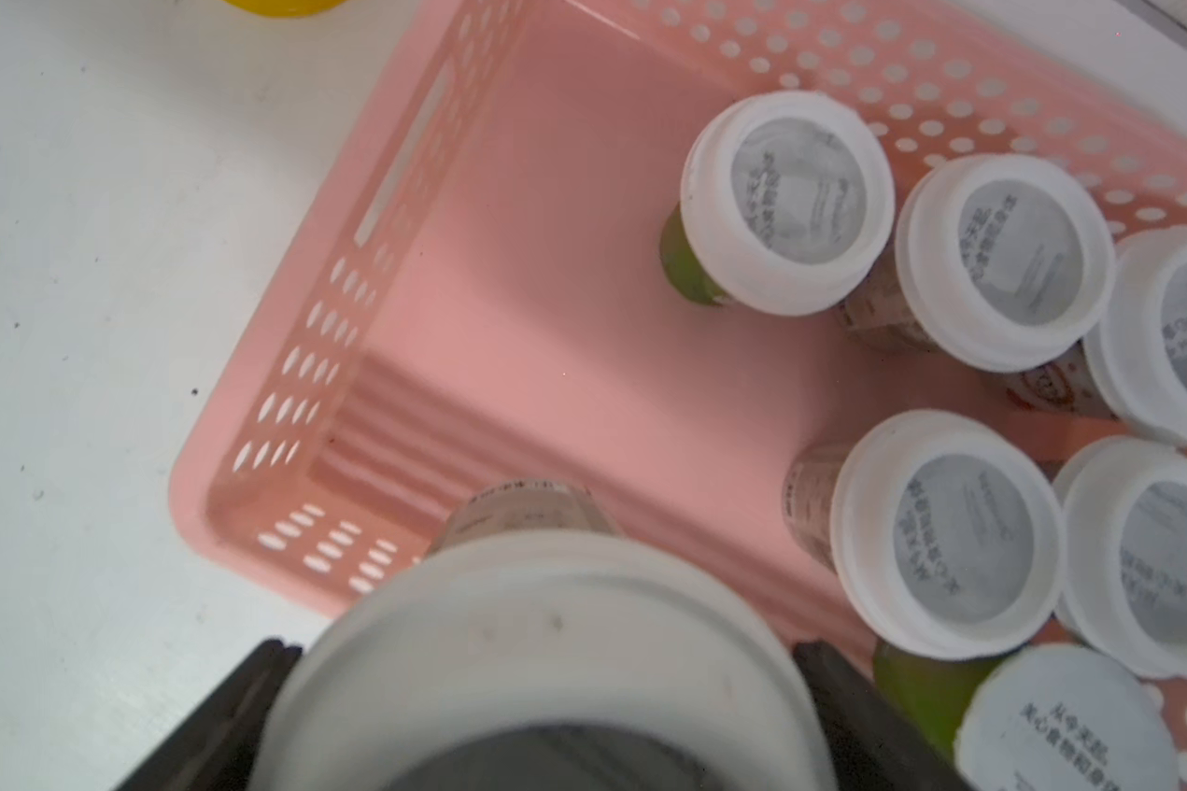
1. Suppose someone exchanges the positions of the Chobani cup at 780,224 and the lid at 1066,746; where would the lid at 1066,746 sit relative to the Chobani cup at 780,224 in the photo, right or left?
Left.
2. If this image were mirrored top-to-bottom, would the lid at 1066,746 then be to the left or right of the Chobani cup at 780,224?
Right.
